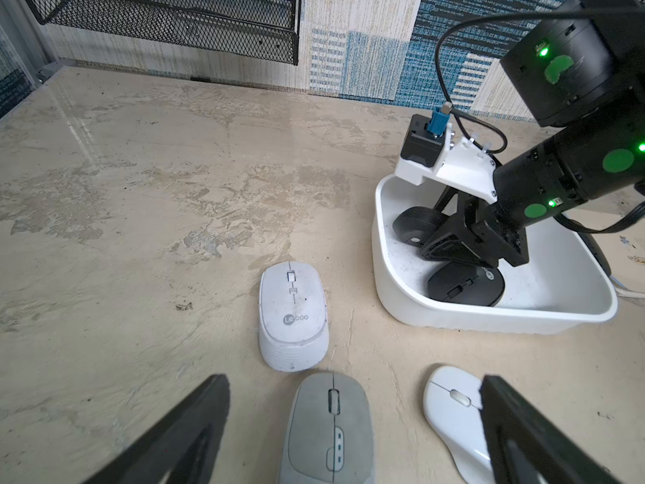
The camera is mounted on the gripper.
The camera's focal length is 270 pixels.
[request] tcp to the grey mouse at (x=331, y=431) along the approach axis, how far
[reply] That'd be 4.1 centimeters.
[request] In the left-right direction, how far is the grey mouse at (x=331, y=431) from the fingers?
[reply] About 1.8 centimeters left, I think.
